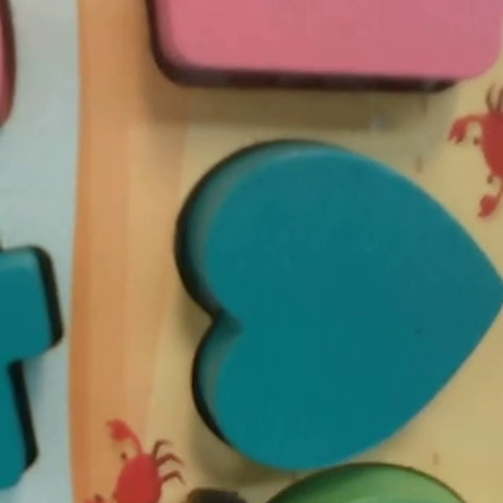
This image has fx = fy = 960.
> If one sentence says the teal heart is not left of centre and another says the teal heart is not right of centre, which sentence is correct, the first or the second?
The first
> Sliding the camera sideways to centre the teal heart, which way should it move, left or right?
Right
